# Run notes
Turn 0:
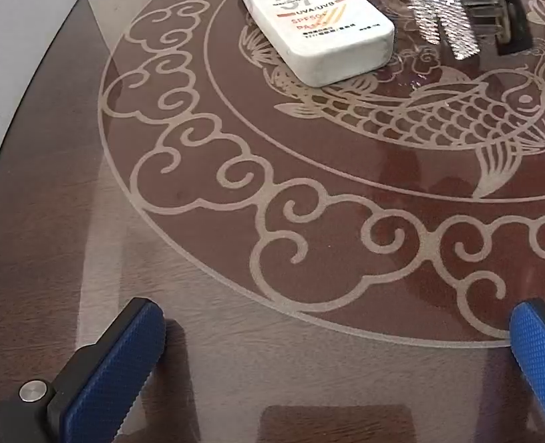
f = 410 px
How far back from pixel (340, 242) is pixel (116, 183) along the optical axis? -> About 1.0 inches
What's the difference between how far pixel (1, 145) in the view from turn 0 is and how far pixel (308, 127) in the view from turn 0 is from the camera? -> About 0.9 inches
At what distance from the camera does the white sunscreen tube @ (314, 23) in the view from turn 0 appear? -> About 6.5 inches
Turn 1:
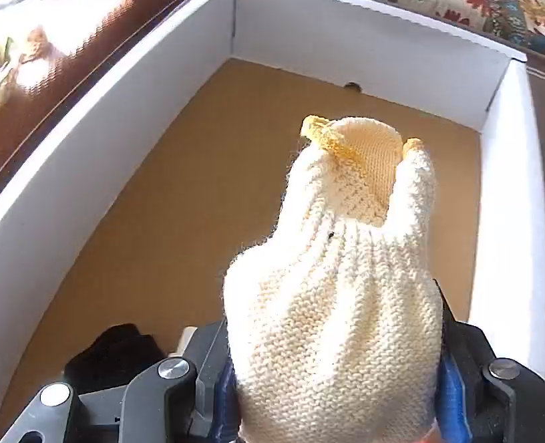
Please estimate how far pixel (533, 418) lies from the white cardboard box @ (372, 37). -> About 14.6 inches
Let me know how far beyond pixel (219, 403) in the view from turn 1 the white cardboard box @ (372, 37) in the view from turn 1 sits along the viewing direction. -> About 11.0 inches
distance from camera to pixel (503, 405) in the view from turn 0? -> About 3.7 inches
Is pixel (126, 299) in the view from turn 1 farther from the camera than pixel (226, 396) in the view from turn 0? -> Yes
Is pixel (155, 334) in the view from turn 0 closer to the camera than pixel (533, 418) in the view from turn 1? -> No
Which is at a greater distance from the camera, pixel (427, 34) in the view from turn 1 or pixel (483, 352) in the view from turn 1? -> Pixel (427, 34) in the view from turn 1
